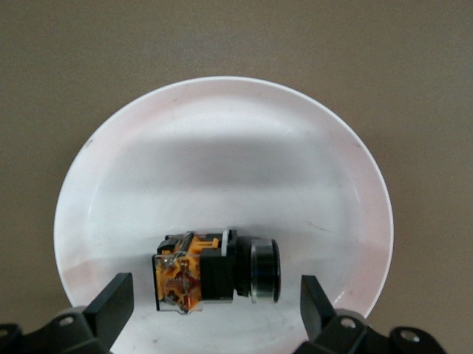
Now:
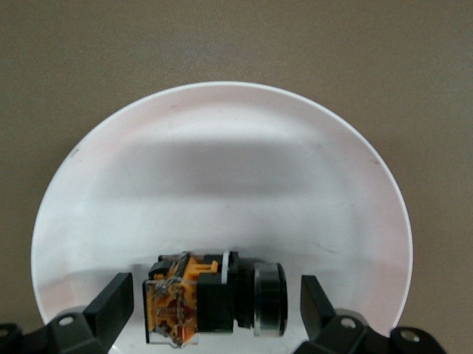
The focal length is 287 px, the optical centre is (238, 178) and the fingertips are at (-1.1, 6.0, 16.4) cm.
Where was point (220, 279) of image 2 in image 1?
[220, 252]
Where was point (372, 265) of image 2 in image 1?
[359, 243]
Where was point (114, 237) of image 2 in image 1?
[125, 219]
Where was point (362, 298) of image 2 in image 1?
[349, 272]
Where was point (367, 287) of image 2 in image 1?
[354, 263]
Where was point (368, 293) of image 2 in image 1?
[355, 268]
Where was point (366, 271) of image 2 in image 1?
[354, 248]
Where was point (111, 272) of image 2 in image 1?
[123, 251]
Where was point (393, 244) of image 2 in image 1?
[377, 225]
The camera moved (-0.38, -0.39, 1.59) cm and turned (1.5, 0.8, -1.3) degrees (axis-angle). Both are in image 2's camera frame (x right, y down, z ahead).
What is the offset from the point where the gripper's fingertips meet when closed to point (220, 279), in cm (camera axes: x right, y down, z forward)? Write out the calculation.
Match in image 1: (220, 252)
Lens distortion: small
With the camera's turn undone = (220, 252) rotated by (-1.5, -0.8, 1.3) degrees = (214, 260)
Parallax in y = 260 - 279 = -19 px
Pixels from centre = 260 - 178 = 82 px
Depth = (focal length * move down - pixels from centre * move ahead) / parallax = (287 * (-0.39) - 82 * 1.59) / (-19) = (-111.93 - 130.38) / (-19) = -242.31 / (-19) = 12.8 cm
Right of the camera = (x - centre x) * depth / focal length = (220 - 238) * 12.8 / 287 = -0.8 cm
Down from the camera = (y - centre y) * depth / focal length = (279 - 178) * 12.8 / 287 = 4.5 cm
Offset = (right, down, depth) - fingertips = (-0.8, 4.5, 12.8) - (-1.1, 6.0, 16.4) = (0.3, -1.5, -3.6) cm
Is that point where the fingertips would close? no
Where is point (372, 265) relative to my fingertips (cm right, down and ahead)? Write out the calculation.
Match in image 1: (359, 243)
Lens distortion: small
With the camera's turn undone = (359, 243) rotated by (-1.5, -0.8, 1.3) degrees = (353, 253)
Parallax in x = 353 - 372 = -19 px
Pixels from centre = 353 - 238 = 115 px
Depth = (focal length * move right - pixels from centre * move ahead) / parallax = (287 * (-0.38) - 115 * 1.59) / (-19) = (-109.06 - 182.85) / (-19) = -291.91 / (-19) = 15.4 cm
Right of the camera = (x - centre x) * depth / focal length = (372 - 238) * 15.4 / 287 = 7.2 cm
Down from the camera = (y - centre y) * depth / focal length = (265 - 178) * 15.4 / 287 = 4.7 cm
Offset = (right, down, depth) - fingertips = (7.2, 4.7, 15.4) - (-1.1, 6.0, 16.4) = (8.3, -1.3, -1.0) cm
Is that point where the fingertips would close? no
